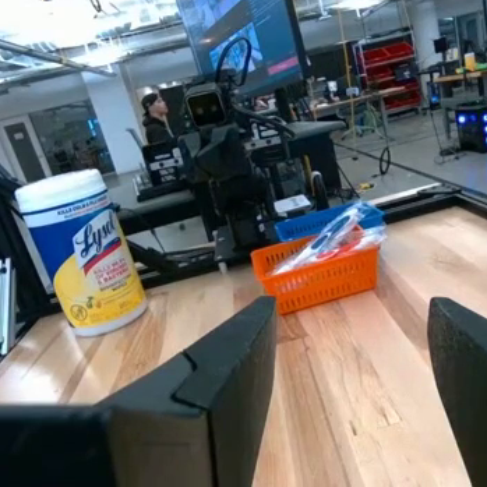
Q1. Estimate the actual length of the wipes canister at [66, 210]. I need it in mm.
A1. 211

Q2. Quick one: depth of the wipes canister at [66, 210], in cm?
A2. 55.7

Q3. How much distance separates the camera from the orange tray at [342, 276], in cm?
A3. 52.8

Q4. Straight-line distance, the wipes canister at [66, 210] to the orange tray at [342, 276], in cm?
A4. 34.9

